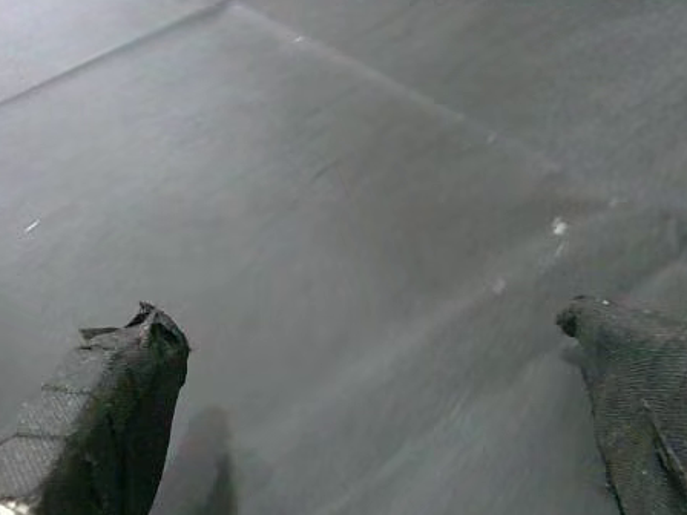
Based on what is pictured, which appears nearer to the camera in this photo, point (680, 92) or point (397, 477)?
point (397, 477)

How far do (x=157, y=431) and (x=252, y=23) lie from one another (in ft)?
0.682

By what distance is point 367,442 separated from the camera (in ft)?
0.382

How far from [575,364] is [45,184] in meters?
0.174

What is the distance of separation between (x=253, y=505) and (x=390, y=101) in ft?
0.436

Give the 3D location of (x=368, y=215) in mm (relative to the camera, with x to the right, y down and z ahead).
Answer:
(6, -11, 164)

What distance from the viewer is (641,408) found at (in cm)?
8.1

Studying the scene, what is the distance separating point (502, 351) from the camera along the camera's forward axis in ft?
0.412

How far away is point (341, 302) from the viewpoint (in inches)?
5.64

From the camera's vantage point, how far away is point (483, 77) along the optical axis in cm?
19.8

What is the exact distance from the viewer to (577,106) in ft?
0.586

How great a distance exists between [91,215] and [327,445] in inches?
4.47

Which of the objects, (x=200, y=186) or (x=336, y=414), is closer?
(x=336, y=414)

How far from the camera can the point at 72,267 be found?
0.566 feet

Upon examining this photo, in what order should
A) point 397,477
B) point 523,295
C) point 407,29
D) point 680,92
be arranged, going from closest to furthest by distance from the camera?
point 397,477 → point 523,295 → point 680,92 → point 407,29

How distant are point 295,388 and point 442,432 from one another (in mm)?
32

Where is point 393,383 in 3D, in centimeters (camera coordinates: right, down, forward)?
(1.0, 2.5, 12.5)

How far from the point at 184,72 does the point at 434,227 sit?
135 mm

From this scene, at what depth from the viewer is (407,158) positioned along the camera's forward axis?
0.178 m

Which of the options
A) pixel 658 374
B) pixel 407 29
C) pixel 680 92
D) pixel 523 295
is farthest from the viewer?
pixel 407 29

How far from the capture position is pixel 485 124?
18.1 centimetres

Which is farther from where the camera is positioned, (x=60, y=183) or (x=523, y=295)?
(x=60, y=183)

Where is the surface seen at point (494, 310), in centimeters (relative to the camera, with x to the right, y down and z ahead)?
(3.2, 1.1, 13.4)
